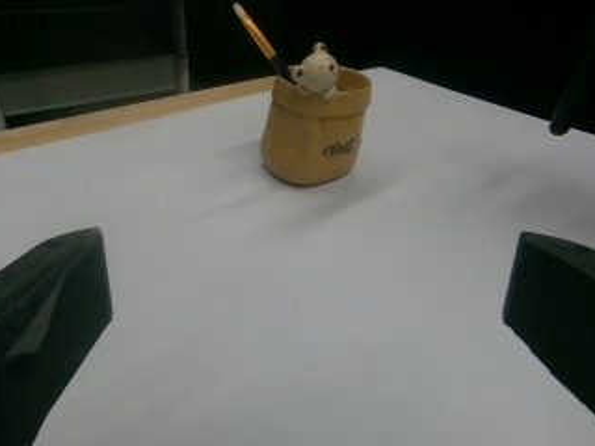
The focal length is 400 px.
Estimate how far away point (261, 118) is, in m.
0.44
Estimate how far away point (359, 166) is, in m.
0.36
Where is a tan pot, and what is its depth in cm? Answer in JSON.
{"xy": [311, 142], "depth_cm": 30.3}
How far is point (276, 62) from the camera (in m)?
0.30
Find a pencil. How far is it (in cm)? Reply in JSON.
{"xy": [259, 38], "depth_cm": 28.8}
